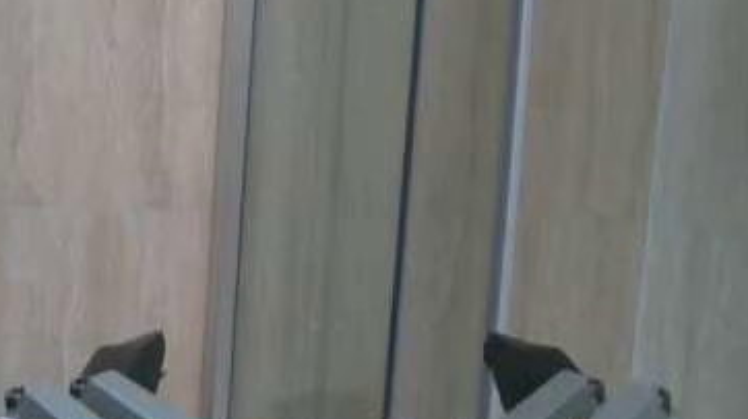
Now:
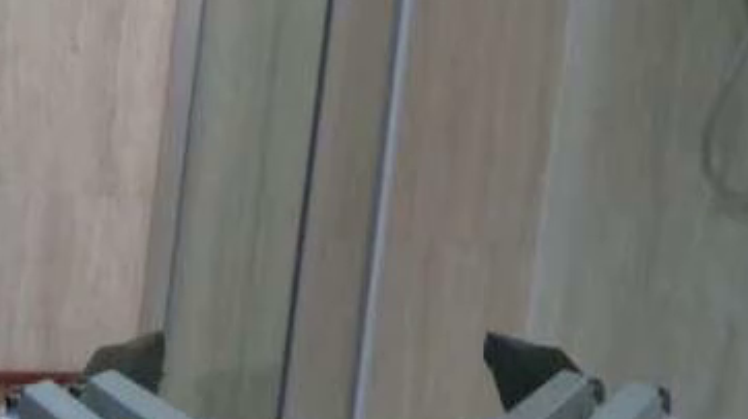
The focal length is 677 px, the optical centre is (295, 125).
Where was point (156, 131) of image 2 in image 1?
[209, 128]
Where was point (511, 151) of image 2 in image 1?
[616, 109]
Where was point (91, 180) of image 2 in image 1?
[139, 192]
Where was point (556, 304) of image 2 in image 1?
[678, 282]
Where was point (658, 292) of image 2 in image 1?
out of view
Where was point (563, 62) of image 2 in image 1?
[673, 0]
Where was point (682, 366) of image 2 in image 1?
out of view
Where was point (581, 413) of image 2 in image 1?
on the gripper
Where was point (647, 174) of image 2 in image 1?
out of view
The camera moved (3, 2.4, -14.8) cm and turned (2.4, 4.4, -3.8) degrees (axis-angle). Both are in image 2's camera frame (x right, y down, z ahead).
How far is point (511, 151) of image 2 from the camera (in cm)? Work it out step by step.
In image 1: (616, 109)
Lens distortion: small
Without the rotation = (616, 109) rotated by (-2.4, -4.4, 3.8) degrees = (554, 156)
Shift in x = 554 − 511 = 43 px
Pixels from centre = 554 − 295 = 259 px
Depth = (focal length × move right − pixels from centre × move ahead) ÷ shift = (677 × 3 − 259 × (-14.8)) ÷ 43 = (2031 − (-3833.2)) ÷ 43 = 5864.2 ÷ 43 = 136.4 cm
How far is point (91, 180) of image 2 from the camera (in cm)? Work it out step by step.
In image 1: (139, 192)
Lens distortion: small, but non-square pixels can throw off triangulation
Depth ≈ 97.9 cm
